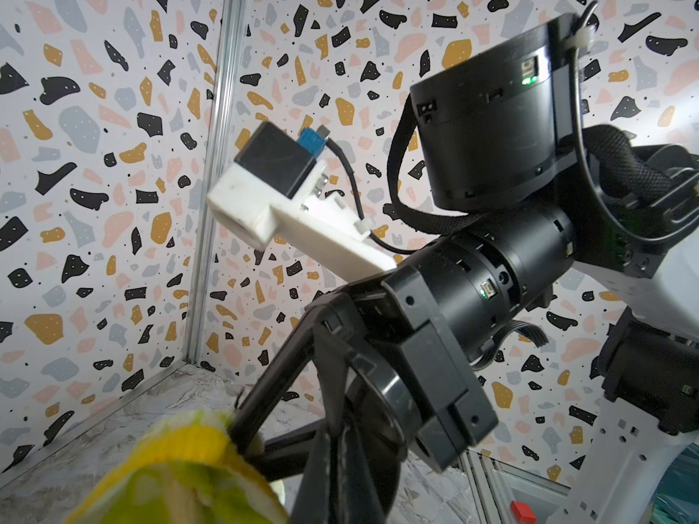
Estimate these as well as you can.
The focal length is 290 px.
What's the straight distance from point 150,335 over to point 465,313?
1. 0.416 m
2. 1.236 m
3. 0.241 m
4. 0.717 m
4
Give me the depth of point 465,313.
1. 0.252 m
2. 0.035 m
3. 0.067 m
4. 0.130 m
4
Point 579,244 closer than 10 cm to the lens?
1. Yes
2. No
2
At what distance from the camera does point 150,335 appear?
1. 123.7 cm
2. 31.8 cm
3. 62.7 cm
3
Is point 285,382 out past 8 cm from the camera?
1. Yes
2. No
1
